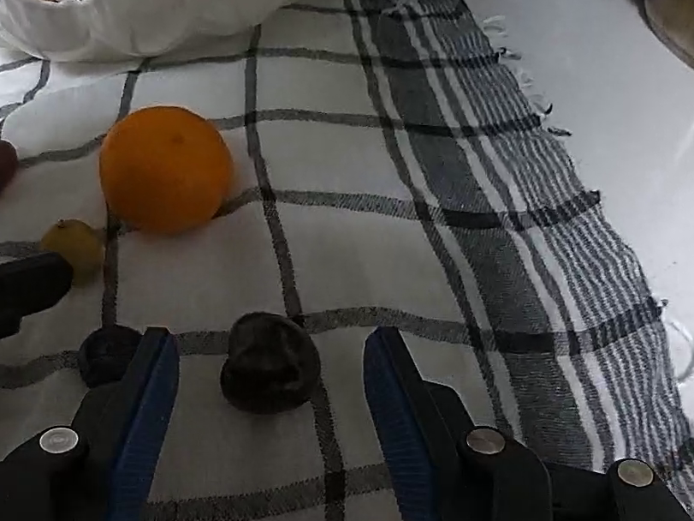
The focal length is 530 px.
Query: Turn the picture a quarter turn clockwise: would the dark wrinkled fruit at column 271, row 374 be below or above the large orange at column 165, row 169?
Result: Below
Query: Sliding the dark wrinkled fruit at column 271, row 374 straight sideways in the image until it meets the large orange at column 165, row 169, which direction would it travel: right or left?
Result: Left
